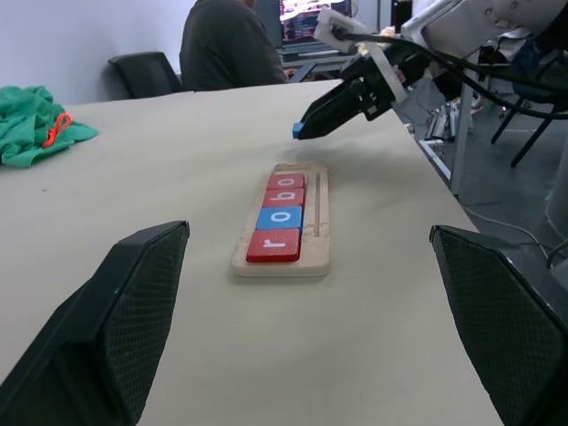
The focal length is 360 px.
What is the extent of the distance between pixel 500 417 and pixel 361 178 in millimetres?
254

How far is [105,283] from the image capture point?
6.5 cm

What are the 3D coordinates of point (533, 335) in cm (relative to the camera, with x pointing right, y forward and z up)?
(4.3, 6.1, -2.1)

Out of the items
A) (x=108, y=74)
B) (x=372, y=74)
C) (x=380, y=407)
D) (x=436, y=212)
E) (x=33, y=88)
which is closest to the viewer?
(x=380, y=407)

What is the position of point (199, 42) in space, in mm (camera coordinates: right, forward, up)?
(-232, 978, 467)

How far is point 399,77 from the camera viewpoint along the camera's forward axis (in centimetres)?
31.3

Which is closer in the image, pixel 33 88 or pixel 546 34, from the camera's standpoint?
pixel 546 34

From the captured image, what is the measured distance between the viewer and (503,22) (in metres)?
0.283

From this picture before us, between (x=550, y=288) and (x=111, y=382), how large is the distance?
7.8 centimetres

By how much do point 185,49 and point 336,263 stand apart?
0.988 metres

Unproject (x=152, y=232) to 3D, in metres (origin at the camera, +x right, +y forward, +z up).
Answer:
(-0.031, 0.086, -0.005)

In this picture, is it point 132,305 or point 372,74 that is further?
point 372,74

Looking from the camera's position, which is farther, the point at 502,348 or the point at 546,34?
the point at 546,34

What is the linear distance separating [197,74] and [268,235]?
0.917m

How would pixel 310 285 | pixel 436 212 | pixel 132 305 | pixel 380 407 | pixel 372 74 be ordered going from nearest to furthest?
pixel 132 305, pixel 380 407, pixel 310 285, pixel 436 212, pixel 372 74

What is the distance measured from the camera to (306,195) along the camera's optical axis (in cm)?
28.4

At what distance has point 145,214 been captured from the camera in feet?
0.974

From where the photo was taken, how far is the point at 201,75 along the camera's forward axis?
1.015 metres

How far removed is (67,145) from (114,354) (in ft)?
1.668

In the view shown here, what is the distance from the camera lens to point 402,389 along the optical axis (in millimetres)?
137

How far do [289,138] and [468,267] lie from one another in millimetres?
353

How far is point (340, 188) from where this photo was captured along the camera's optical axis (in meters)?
0.303

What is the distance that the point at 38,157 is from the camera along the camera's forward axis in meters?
0.466
